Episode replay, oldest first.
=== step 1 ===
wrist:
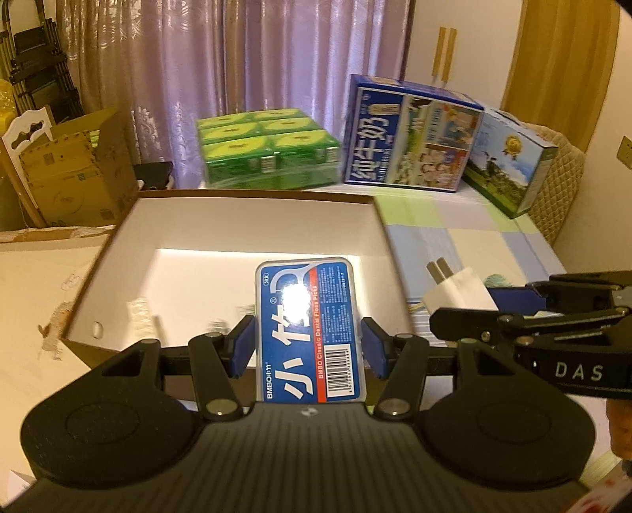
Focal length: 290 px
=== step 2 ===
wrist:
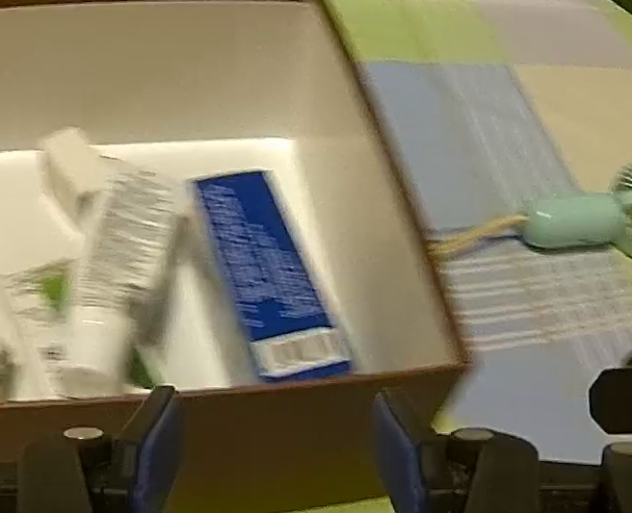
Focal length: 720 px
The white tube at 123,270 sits 0.32m from the camera.
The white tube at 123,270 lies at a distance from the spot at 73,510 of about 0.25m.
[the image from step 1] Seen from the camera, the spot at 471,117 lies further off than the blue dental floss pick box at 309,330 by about 0.36m.
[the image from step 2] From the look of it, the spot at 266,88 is 0.43m from the camera.
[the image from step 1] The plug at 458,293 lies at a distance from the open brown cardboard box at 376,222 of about 0.24m.
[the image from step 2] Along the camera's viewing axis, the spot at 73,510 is 0.08m out.
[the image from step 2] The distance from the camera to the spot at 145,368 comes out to 0.31m.
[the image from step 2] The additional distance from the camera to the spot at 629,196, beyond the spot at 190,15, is 0.06m.
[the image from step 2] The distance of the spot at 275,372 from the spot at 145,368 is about 0.07m.
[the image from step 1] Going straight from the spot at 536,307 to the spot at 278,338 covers 0.16m.
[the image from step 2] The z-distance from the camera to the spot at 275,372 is 0.28m.
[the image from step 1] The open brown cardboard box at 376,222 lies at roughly 0.38m from the camera.
